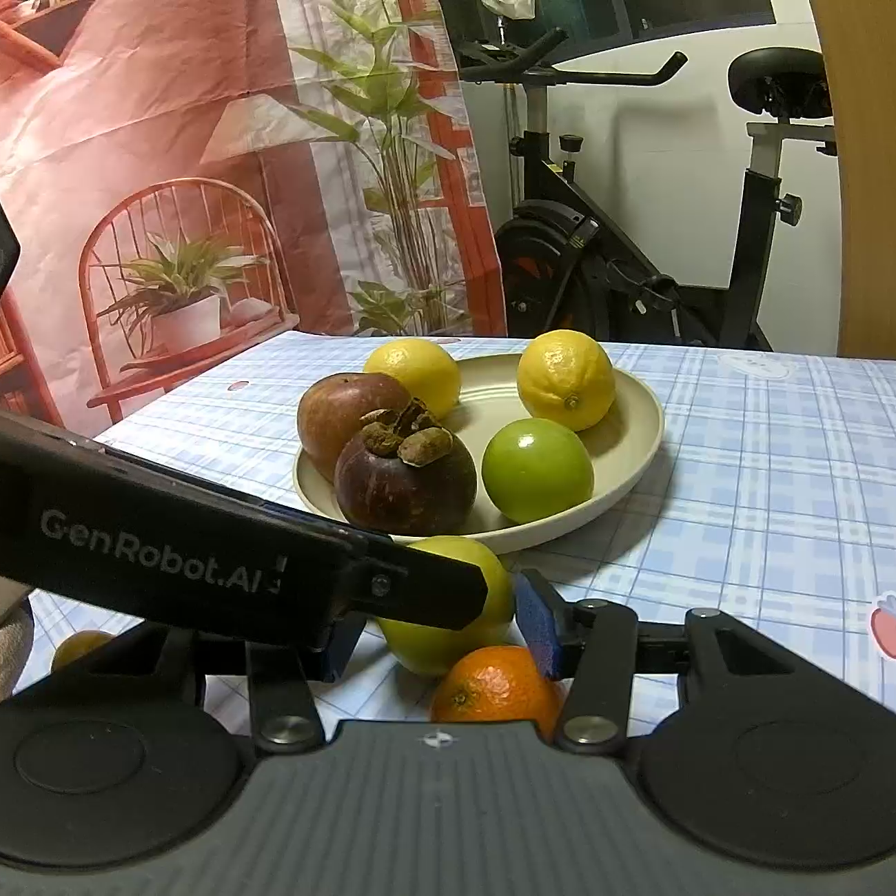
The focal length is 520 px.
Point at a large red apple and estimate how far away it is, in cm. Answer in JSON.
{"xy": [332, 409], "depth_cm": 24.0}
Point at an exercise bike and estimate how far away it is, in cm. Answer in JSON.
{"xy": [573, 271], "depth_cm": 107.6}
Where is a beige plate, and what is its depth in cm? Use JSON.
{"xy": [623, 443], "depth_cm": 25.4}
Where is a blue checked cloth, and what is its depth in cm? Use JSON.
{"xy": [819, 486], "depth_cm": 19.4}
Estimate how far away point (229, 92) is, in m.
0.738
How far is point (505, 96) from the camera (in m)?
1.316
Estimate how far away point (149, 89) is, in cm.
65.8
